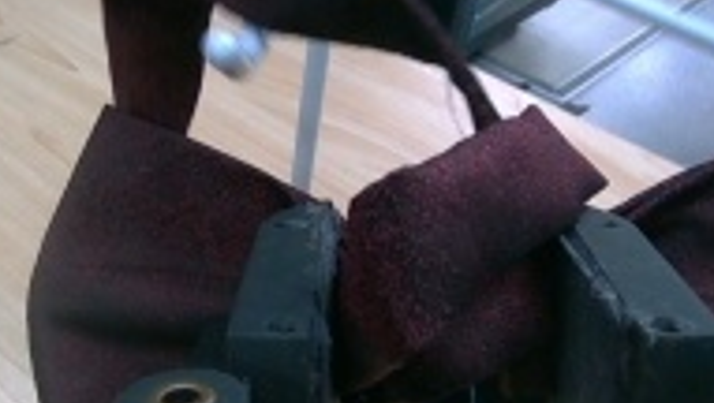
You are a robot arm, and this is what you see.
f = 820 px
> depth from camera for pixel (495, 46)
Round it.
76 inches
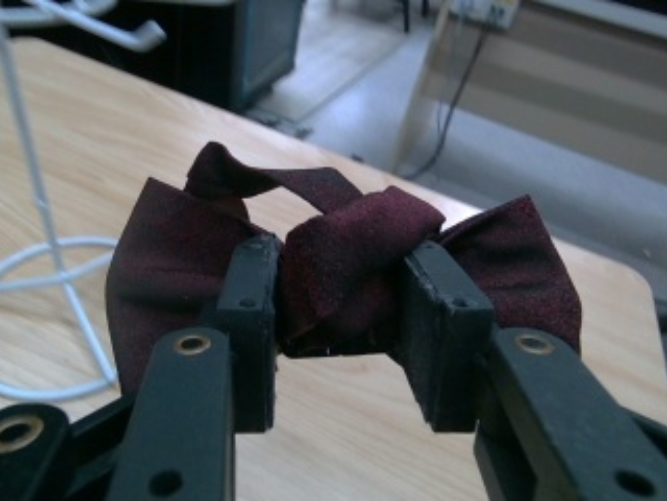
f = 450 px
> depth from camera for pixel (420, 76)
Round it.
58 inches
